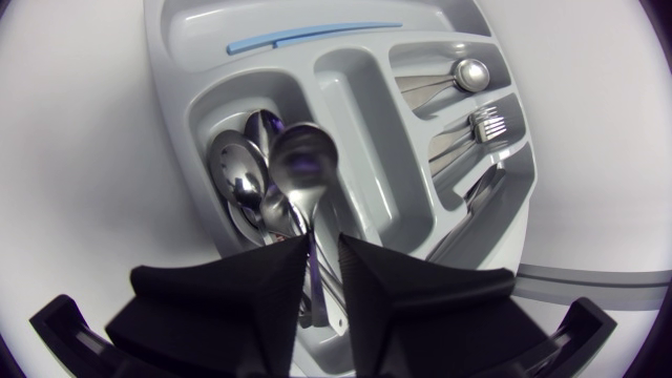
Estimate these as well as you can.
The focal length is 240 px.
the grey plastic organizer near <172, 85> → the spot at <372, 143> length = 124 mm.
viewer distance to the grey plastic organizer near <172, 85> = 89 mm.
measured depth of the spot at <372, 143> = 157 mm.
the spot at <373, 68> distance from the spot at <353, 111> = 33 mm.
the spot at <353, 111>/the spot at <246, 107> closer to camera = The spot at <246, 107>.
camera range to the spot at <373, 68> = 130 mm.
